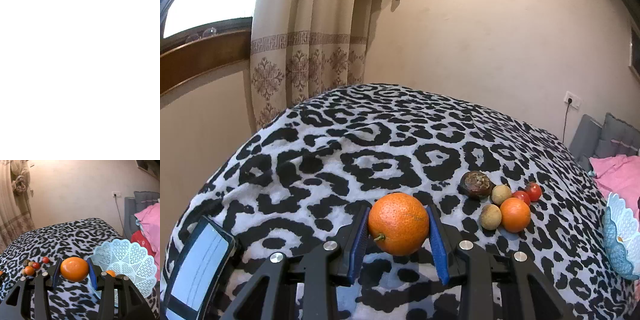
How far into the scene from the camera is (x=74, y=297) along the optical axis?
159 millimetres

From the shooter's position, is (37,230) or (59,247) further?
(37,230)

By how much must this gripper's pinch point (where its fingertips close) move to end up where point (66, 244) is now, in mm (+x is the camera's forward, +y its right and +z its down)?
(216, -53, -17)

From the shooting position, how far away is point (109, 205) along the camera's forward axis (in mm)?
1098

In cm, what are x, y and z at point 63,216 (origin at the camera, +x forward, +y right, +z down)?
(118.8, -27.3, -38.6)

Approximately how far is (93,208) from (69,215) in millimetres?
404

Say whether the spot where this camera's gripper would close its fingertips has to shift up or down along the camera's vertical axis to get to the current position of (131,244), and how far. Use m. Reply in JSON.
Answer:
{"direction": "up", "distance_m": 0.021}

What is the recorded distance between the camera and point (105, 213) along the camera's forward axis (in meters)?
1.18

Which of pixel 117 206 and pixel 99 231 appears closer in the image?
pixel 99 231

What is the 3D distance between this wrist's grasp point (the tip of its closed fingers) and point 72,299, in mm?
121

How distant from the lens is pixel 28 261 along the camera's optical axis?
257mm

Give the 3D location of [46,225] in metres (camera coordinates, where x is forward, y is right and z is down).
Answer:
(1.247, -0.590, -0.268)

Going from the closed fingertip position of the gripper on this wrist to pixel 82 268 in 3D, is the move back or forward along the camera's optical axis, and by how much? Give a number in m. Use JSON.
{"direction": "back", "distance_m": 0.036}

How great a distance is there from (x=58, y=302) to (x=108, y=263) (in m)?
0.20

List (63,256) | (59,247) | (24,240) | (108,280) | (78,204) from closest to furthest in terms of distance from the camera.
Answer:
(108,280), (63,256), (59,247), (24,240), (78,204)

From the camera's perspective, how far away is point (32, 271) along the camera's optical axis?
0.707 ft

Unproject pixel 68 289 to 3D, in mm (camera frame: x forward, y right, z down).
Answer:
(178, -29, 140)

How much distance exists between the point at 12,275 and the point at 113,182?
1553 mm

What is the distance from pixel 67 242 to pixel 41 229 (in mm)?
307

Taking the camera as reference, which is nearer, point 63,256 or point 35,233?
point 63,256

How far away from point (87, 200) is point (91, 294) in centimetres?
118.2

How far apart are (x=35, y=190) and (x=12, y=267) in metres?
1.23

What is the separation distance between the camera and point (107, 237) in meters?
0.35

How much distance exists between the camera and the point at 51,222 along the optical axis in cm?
122.7

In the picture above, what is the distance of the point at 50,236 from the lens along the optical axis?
42.5 centimetres

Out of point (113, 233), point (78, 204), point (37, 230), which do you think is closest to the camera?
point (113, 233)

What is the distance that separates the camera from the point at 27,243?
0.40 metres
